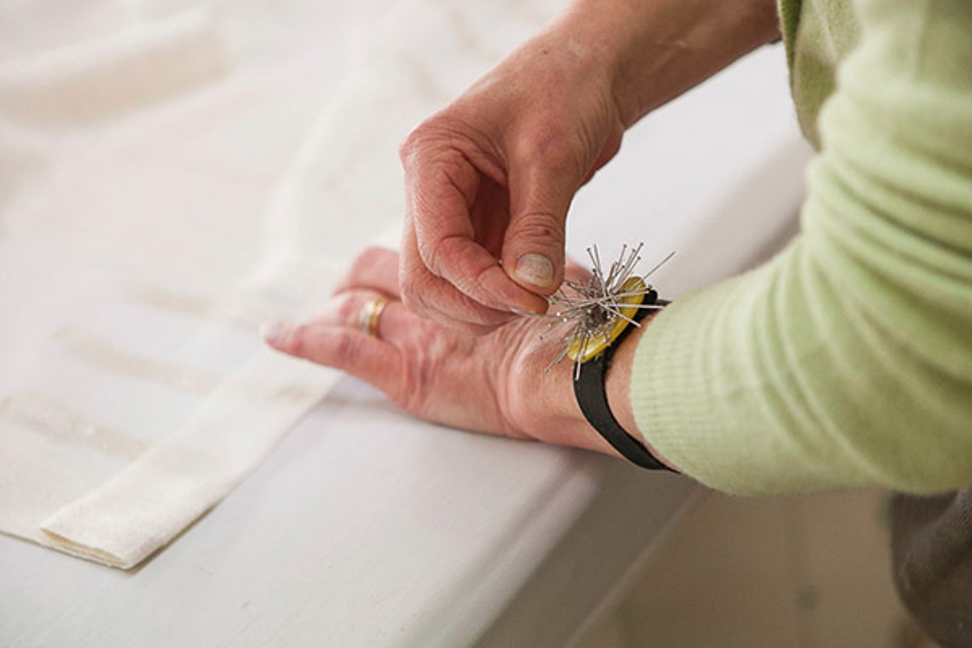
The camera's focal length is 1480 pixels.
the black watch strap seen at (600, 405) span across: 1.3 centimeters
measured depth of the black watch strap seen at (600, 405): 63.6 centimeters
